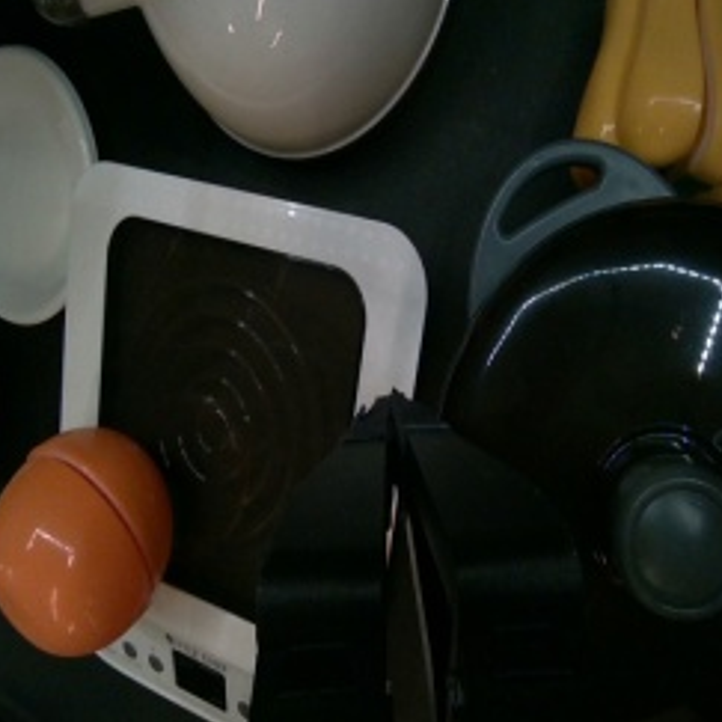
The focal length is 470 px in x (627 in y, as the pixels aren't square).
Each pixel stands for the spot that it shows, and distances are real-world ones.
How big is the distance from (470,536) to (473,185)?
123 millimetres

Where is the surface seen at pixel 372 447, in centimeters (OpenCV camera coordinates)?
(0.3, 1.5, 11.0)

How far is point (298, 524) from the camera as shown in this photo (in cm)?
8.0

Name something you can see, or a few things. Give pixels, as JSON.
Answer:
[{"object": "round knob", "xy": [678, 530]}, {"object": "pot", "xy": [568, 331]}, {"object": "white scale", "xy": [245, 358]}, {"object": "white bowl", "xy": [286, 60]}]

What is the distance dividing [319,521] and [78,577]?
126mm

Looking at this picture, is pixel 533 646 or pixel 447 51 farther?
pixel 447 51

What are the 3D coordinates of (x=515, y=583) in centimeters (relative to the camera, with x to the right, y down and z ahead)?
(2.3, 2.5, 7.0)

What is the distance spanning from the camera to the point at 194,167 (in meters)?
0.210

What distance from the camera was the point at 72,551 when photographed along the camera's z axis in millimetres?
161

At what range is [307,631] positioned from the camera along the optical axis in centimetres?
7.0

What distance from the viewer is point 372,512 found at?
83 mm

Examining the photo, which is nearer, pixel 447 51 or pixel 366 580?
pixel 366 580

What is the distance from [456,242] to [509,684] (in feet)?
0.429

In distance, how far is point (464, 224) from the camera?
0.573ft

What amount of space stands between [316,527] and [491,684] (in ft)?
0.107

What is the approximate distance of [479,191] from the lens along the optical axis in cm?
17.2

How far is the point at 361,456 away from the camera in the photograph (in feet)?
0.344
